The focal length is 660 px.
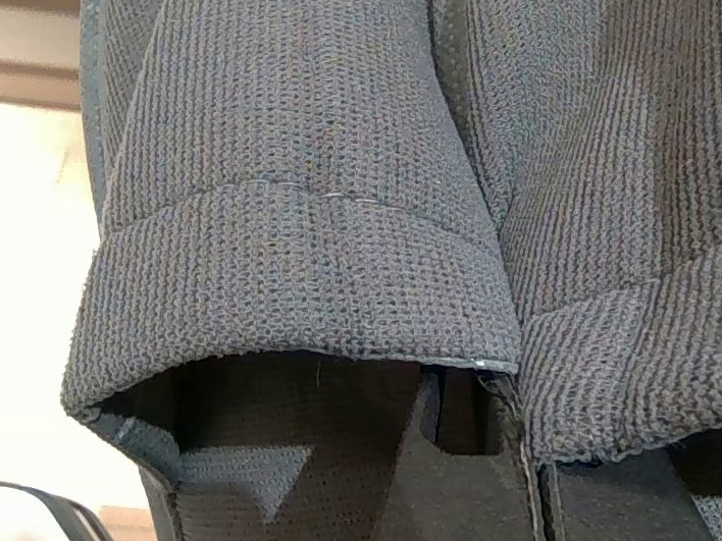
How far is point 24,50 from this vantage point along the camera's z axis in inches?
29.23

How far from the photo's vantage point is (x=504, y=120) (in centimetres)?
12.1

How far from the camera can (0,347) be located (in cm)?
69.6

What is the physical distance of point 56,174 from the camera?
771 millimetres

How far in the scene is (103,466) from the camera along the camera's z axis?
0.658 metres

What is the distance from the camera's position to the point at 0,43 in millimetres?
745

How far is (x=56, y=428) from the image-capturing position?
66.7cm

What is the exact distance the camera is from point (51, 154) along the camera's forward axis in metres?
0.780
